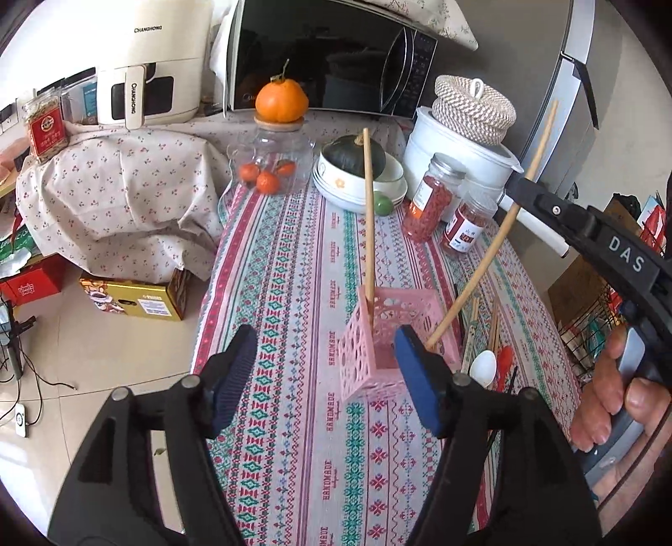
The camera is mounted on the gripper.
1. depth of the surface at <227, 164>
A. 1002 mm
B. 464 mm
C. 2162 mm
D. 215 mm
B. 464 mm
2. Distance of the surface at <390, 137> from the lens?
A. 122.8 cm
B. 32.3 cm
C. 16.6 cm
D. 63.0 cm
D. 63.0 cm
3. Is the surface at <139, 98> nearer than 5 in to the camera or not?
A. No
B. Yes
A. No
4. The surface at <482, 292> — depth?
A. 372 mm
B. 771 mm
A. 372 mm
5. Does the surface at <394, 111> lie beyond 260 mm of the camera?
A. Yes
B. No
A. Yes
